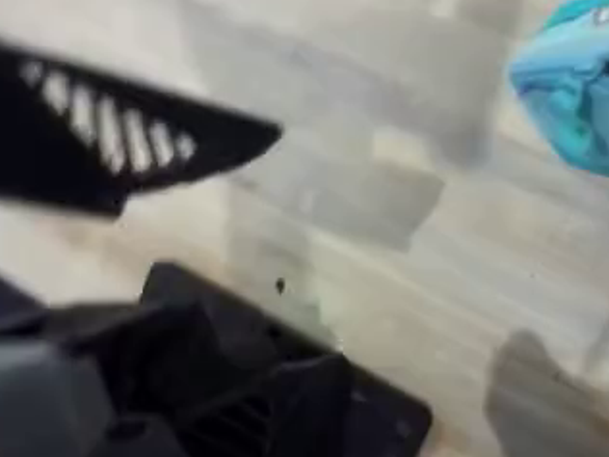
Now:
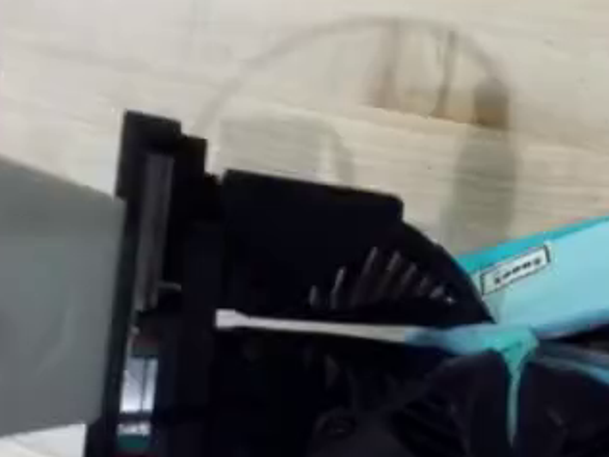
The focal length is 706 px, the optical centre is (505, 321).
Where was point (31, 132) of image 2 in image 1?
out of view
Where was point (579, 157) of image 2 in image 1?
out of view
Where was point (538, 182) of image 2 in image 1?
out of view
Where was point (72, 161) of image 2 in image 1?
out of view
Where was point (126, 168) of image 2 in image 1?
out of view
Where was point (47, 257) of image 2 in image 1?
out of view
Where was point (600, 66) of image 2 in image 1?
out of view
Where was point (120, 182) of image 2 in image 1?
out of view
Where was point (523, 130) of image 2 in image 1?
out of view
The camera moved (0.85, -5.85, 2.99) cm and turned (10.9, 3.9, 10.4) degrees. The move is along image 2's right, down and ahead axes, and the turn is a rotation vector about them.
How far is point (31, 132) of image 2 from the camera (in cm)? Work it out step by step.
In image 1: out of view, so can't triangulate
Estimated depth ≈ 41.3 cm
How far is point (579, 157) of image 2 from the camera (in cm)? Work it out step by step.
In image 1: out of view, so can't triangulate
Estimated depth ≈ 34.0 cm
